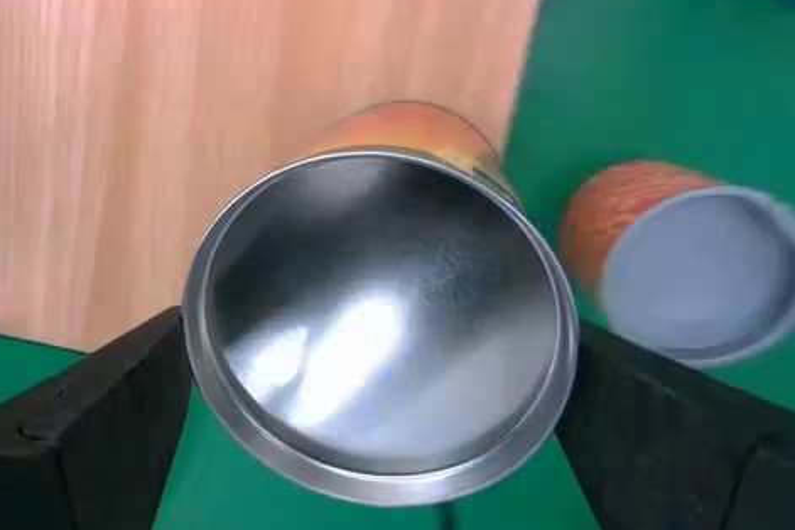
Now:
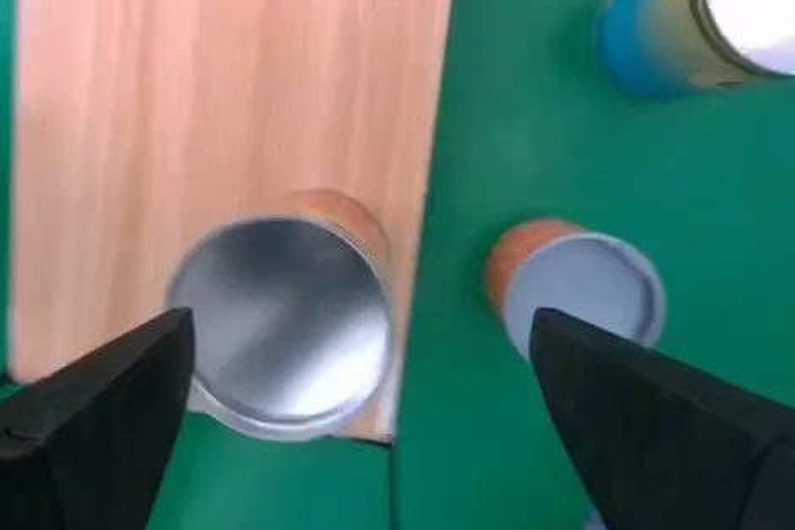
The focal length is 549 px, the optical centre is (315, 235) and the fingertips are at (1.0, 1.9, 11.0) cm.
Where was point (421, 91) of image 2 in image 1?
out of view
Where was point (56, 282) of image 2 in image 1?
[31, 218]
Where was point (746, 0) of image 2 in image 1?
out of view
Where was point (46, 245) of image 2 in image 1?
[15, 171]
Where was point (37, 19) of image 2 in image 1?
out of view
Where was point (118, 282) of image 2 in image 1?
[109, 221]
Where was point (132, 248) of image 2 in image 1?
[126, 176]
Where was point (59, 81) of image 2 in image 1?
out of view
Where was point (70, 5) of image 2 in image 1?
out of view
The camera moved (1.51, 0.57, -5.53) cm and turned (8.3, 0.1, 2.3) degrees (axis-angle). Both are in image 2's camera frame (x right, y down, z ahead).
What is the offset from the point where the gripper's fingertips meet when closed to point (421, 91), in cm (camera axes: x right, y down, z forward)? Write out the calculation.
In image 1: out of view, so can't triangulate
Estimated depth ≈ 23.4 cm
Right of the camera = (x - centre x) * depth / focal length = (421 - 315) * 23.4 / 549 = 4.5 cm
Down from the camera = (y - centre y) * depth / focal length = (91 - 235) * 23.4 / 549 = -6.1 cm
From the fingertips = (right, down, depth) - fingertips = (4.5, -6.1, 23.4) - (1.0, 1.9, 11.0) = (3.5, -8.0, 12.4) cm
If I closed now, would that point be between the fingertips? no
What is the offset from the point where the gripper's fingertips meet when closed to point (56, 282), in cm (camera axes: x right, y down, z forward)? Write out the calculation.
In image 1: (31, 218)
Lens distortion: small
Without the rotation = (31, 218) rotated by (-8.3, -0.1, -2.3) degrees = (29, 309)
Parallax in x = 29 - 56 = -27 px
Pixels from centre = 29 - 315 = -286 px
Depth = (focal length * move right - pixels from centre * move ahead) / parallax = (549 * 1.51 - (-286) * (-5.53)) / (-27) = (828.99 - 1581.58) / (-27) = -752.59 / (-27) = 27.9 cm
Right of the camera = (x - centre x) * depth / focal length = (56 - 315) * 27.9 / 549 = -13.2 cm
Down from the camera = (y - centre y) * depth / focal length = (282 - 235) * 27.9 / 549 = 2.4 cm
From the fingertips = (right, down, depth) - fingertips = (-13.2, 2.4, 27.9) - (1.0, 1.9, 11.0) = (-14.2, 0.5, 16.9) cm
If I closed now, would that point be between the fingertips? no
